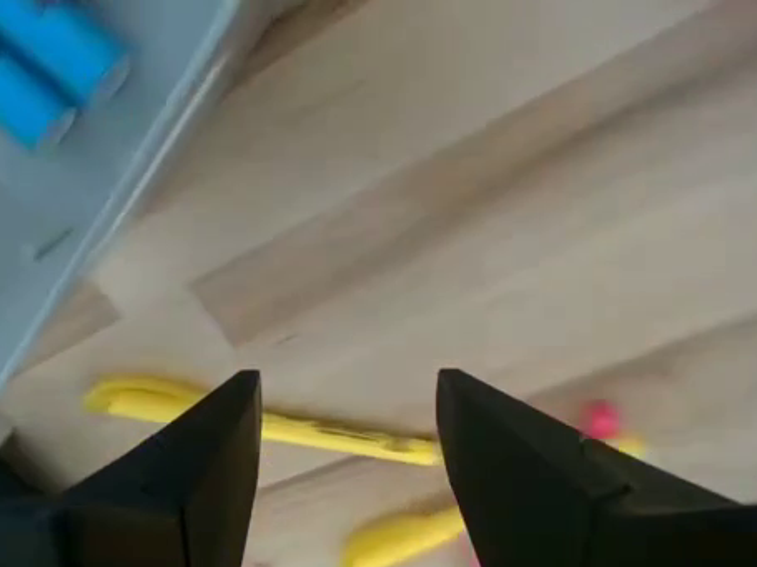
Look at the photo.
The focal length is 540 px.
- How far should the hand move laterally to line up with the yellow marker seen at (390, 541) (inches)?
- 1.0 in to the right, more or less.
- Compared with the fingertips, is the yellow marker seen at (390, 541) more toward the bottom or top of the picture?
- The yellow marker seen at (390, 541) is closer to the bottom edge than the fingertips.
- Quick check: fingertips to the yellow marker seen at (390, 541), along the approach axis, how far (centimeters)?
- About 8.0 cm along the axis.
